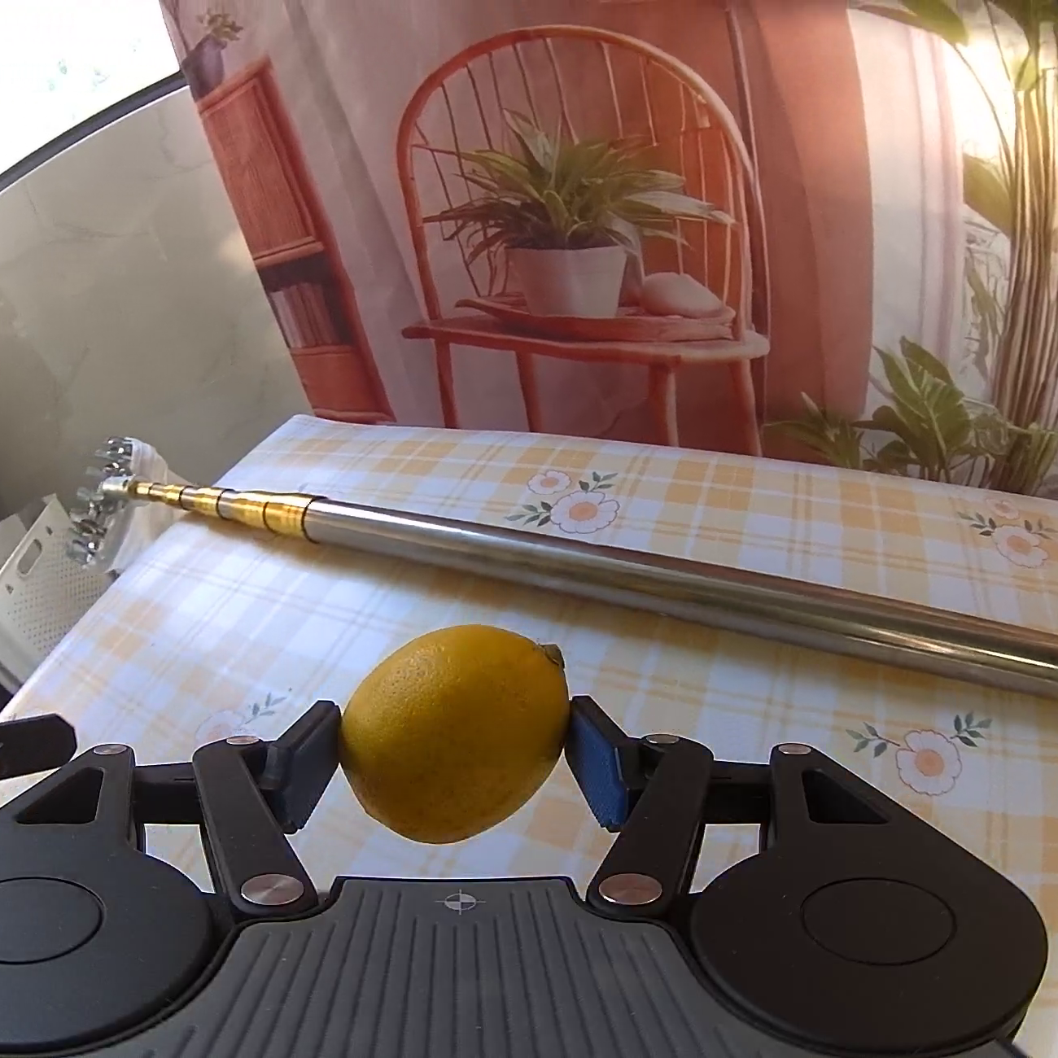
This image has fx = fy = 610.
Q: Which is further off, the yellow checked cloth or the lemon? Reply in plain English.
A: Probably the yellow checked cloth.
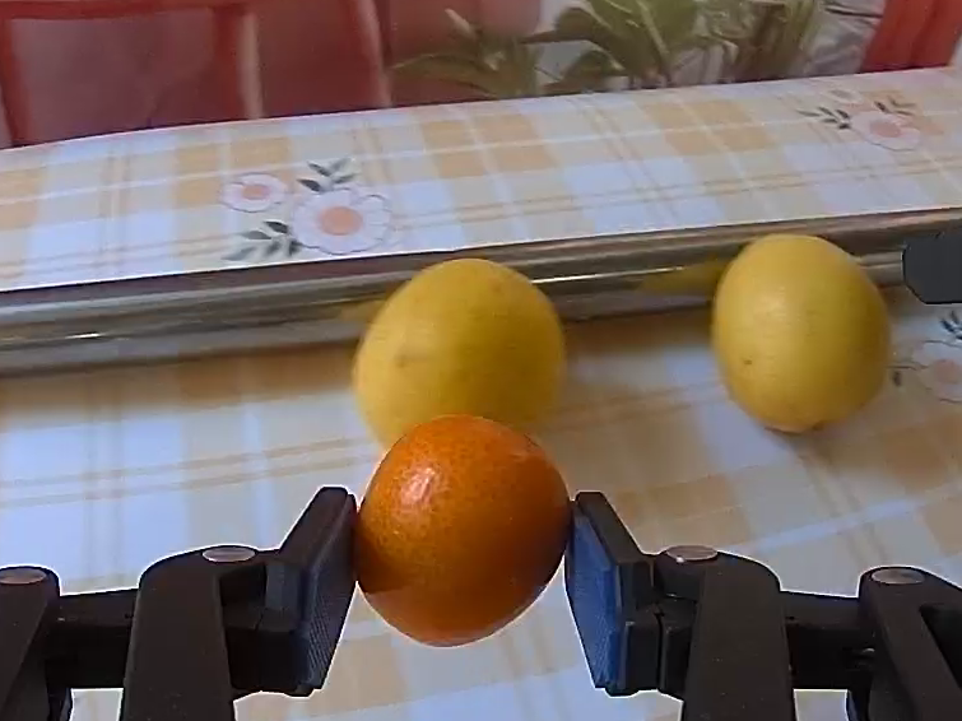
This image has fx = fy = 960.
Q: Which is further off, the small orange or the lemon at <802, 329>? Reply in plain English.
A: Probably the lemon.
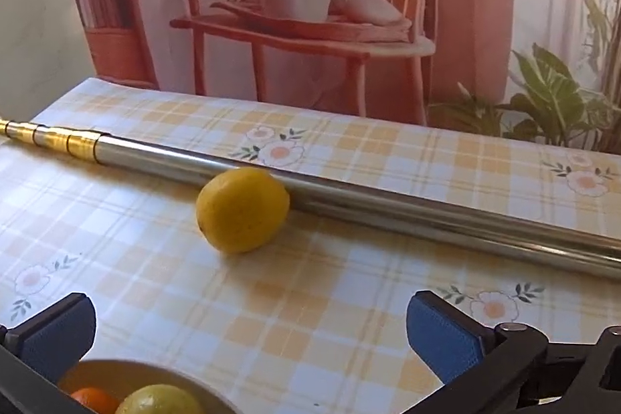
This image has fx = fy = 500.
Q: Which is further off, the lemon at <242, 208> or the beige plate at <120, 377>? Reply in plain English.
A: Probably the lemon.
